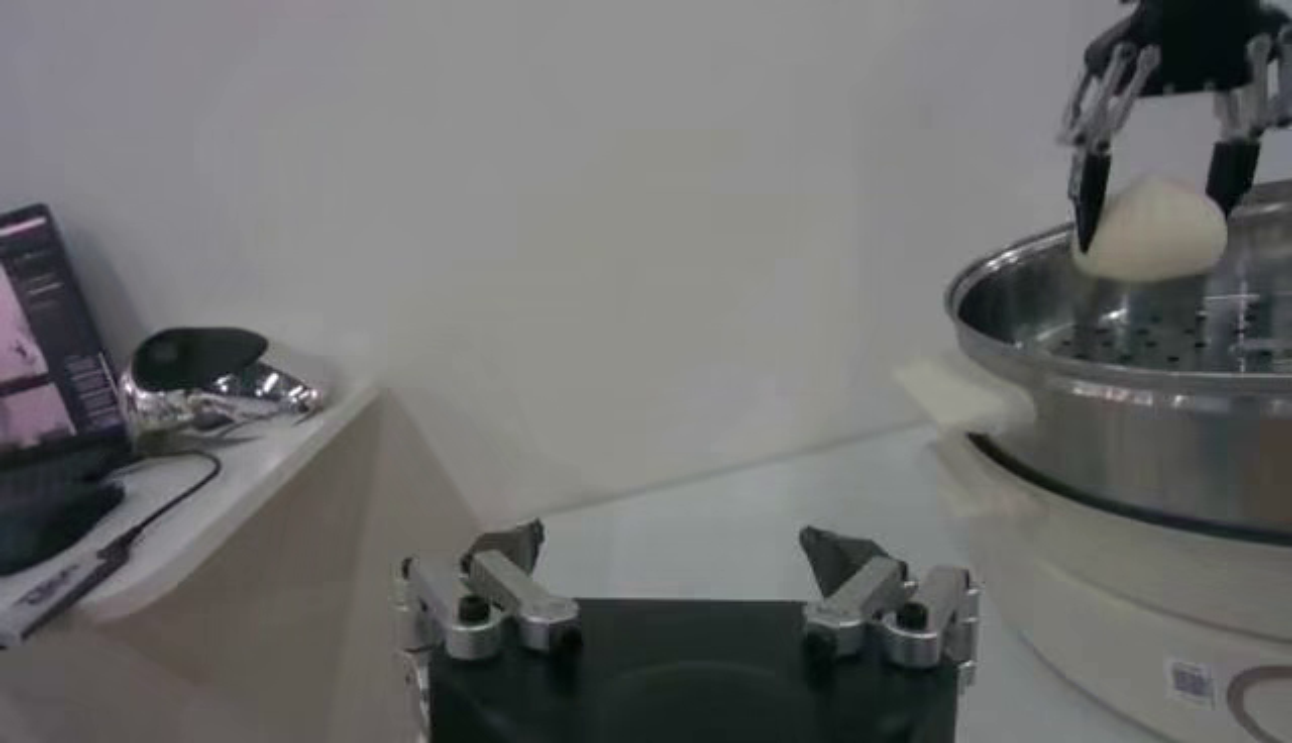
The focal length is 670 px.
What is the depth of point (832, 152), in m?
0.602
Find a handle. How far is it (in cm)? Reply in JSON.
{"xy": [965, 398], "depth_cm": 34.0}
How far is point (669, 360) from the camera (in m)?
0.683
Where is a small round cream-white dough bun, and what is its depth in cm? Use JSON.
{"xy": [1159, 241], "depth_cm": 37.2}
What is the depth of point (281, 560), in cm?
79.1
